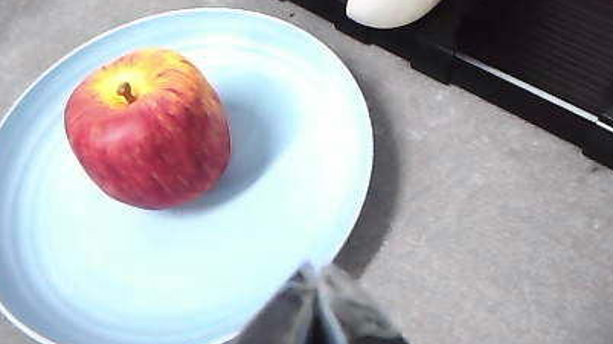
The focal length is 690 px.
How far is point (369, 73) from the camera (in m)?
0.378
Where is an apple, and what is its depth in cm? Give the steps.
Location: (147, 130)
Endpoints: (114, 61), (185, 202)
Span in pixels = sqrt((185 - 114)**2 + (202 - 61)**2) = 158 px
True span ~ 7.1 cm
Depth = focal length * true span / span in pixels = 690 * 7.1 / 158 = 31.0 cm
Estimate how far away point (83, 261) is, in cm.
33.2
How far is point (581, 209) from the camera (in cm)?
31.7
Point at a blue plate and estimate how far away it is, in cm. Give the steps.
Location: (102, 279)
Endpoints: (2, 309), (333, 54)
Span in pixels = sqrt((333 - 2)**2 + (309 - 54)**2) = 418 px
True span ~ 19.7 cm
Depth = focal length * true span / span in pixels = 690 * 19.7 / 418 = 32.5 cm
